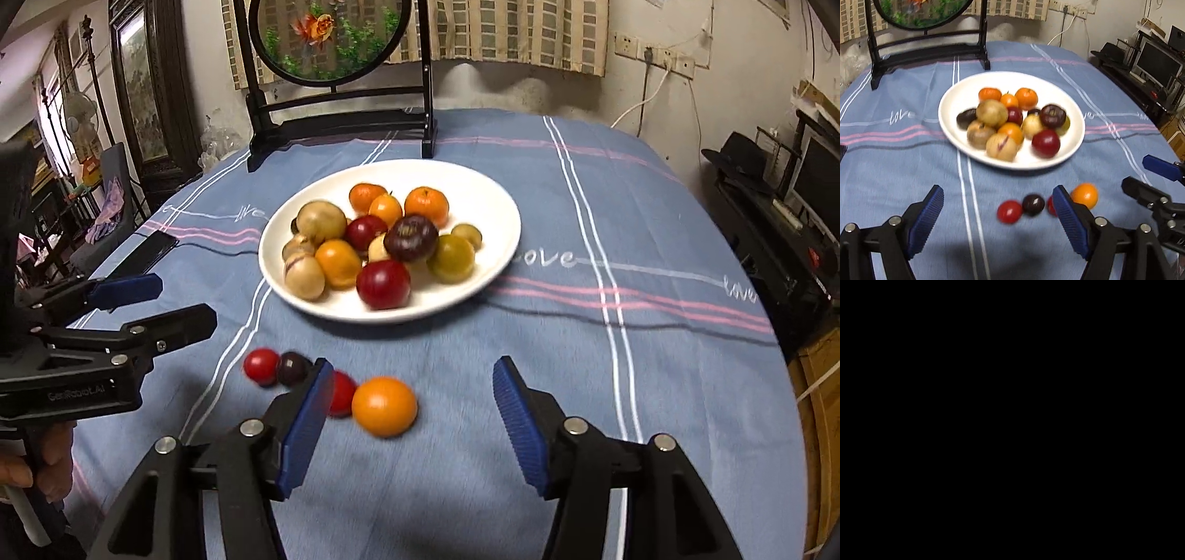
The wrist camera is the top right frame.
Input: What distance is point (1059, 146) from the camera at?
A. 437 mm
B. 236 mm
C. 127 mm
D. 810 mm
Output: B
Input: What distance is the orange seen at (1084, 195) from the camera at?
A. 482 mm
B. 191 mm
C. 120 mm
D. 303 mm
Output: B
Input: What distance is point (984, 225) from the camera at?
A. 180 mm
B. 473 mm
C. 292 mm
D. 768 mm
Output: A
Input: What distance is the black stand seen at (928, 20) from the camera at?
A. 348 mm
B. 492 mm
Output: A
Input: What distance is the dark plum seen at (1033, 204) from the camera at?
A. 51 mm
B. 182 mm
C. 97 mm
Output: B
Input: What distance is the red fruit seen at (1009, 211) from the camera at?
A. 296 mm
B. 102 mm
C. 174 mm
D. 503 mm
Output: C
